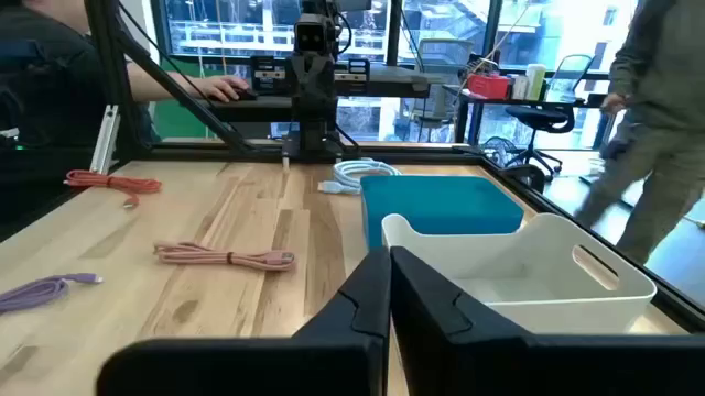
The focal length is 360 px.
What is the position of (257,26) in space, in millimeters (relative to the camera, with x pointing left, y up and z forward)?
(937, 1581, 3257)

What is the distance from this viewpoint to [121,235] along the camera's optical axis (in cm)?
44.1

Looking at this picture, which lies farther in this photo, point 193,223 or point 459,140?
point 459,140

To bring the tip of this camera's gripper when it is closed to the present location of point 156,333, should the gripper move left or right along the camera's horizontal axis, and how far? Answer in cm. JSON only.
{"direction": "left", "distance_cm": 18.2}

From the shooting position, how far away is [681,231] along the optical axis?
7.801 ft

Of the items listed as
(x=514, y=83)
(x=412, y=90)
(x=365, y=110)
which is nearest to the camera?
(x=412, y=90)

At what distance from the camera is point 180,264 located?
394mm

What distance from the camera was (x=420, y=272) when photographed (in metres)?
0.085

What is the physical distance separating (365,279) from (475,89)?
2529 millimetres

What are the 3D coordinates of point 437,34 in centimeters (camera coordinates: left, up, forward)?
(-74.0, 155.2, 335.3)

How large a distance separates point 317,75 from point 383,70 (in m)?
0.752

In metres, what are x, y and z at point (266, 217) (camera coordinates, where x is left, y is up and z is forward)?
(0.133, -0.026, 0.508)

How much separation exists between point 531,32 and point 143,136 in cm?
369.9

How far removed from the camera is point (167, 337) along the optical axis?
298 mm

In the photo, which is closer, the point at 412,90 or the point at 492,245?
the point at 492,245

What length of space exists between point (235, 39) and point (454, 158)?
3.176m

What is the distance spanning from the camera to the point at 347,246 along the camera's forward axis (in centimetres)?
44.5

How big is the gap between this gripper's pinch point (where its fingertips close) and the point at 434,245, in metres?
0.264

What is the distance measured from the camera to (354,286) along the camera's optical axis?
0.077 meters

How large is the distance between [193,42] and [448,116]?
7.963ft

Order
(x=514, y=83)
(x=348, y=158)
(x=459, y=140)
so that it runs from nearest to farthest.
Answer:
(x=348, y=158)
(x=514, y=83)
(x=459, y=140)

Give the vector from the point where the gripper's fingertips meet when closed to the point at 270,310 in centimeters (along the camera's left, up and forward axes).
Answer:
(9.3, -8.6, 22.3)

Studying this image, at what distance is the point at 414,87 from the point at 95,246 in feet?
2.994

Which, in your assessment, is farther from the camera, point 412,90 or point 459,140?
point 459,140

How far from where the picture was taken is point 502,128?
3.478 m

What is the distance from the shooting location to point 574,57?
3226mm

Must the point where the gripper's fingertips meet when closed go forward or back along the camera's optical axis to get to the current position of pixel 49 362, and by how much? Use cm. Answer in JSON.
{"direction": "forward", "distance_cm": 15.9}
